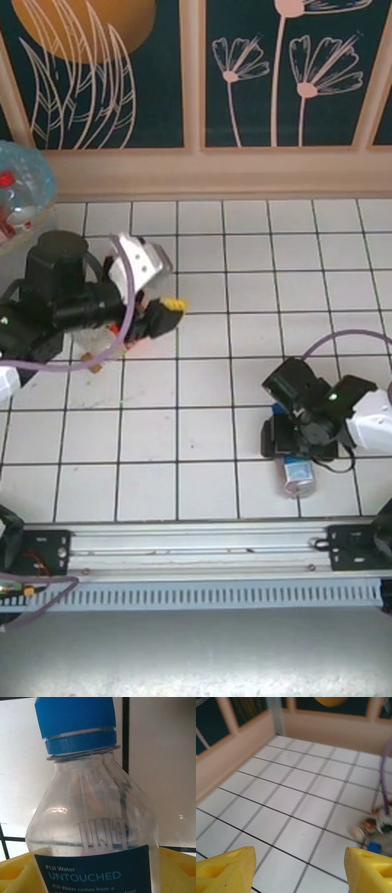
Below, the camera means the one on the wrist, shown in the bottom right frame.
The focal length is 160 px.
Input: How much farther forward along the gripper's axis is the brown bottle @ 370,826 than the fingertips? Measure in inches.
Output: 9.6 inches
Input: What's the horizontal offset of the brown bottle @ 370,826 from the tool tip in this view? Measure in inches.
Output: 6.8 inches to the right
